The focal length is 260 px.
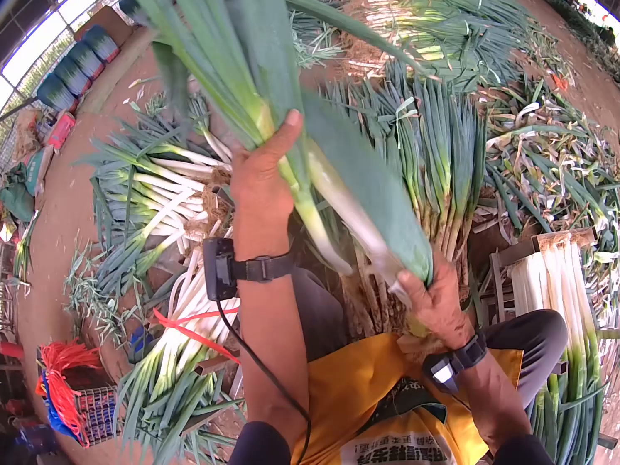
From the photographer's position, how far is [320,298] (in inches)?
13.79

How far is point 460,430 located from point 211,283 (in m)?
0.47

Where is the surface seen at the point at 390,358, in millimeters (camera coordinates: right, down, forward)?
(149, 236, 421)

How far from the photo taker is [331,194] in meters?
0.30

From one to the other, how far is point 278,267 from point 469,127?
0.99 m

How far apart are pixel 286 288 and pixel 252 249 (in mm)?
58

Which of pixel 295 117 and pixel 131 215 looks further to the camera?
pixel 131 215

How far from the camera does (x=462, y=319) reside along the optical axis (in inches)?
11.06

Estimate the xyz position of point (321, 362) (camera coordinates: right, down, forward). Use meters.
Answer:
(0.014, 0.172, 0.307)

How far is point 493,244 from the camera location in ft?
2.46

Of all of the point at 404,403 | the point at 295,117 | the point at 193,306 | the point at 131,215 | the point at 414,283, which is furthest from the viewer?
the point at 131,215

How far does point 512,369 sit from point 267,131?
20.45 inches

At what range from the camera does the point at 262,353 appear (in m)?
0.25

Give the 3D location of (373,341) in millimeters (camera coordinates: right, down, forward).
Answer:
(118, 207, 441)

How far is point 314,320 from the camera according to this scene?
0.32m

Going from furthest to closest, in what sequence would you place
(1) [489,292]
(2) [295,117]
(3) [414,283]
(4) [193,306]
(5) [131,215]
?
(5) [131,215]
(1) [489,292]
(4) [193,306]
(3) [414,283]
(2) [295,117]

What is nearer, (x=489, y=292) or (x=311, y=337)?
(x=311, y=337)

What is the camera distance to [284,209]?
0.27m

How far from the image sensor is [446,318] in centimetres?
27.3

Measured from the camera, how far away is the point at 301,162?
277 mm

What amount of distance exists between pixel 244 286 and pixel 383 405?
0.32m

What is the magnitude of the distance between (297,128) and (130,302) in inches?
43.54

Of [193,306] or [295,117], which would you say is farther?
[193,306]
